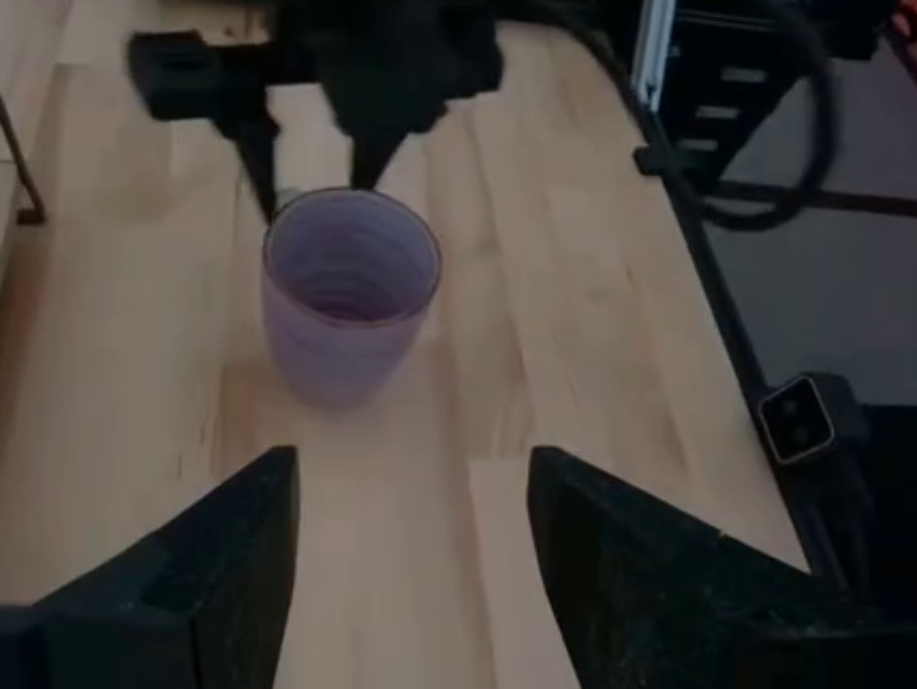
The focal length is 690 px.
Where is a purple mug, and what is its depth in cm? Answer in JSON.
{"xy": [349, 247], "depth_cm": 38.2}
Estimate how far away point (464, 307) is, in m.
0.461
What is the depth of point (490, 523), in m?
0.384
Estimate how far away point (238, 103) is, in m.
0.310
